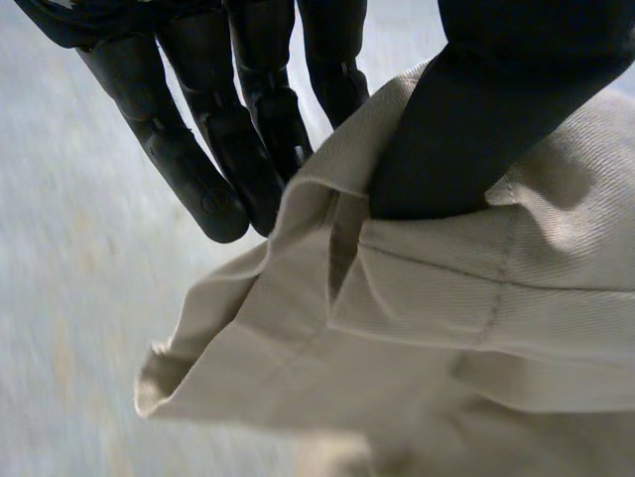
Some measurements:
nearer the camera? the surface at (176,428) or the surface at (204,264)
surface at (176,428)

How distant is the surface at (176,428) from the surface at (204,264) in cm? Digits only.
20.2

